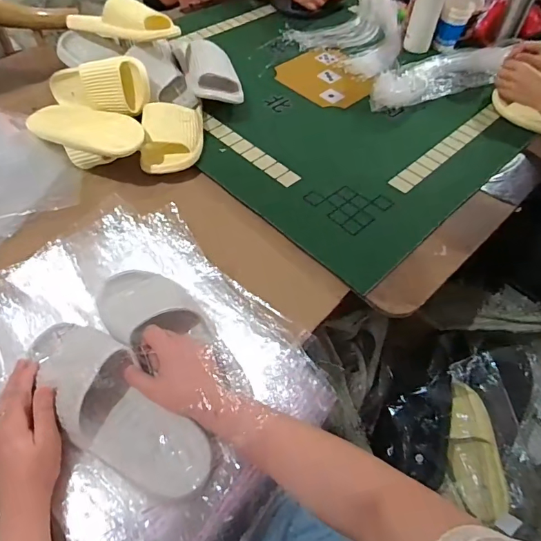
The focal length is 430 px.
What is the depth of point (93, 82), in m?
0.778
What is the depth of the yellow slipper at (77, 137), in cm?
76.5
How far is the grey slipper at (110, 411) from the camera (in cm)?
49.7
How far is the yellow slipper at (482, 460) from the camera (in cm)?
76.1
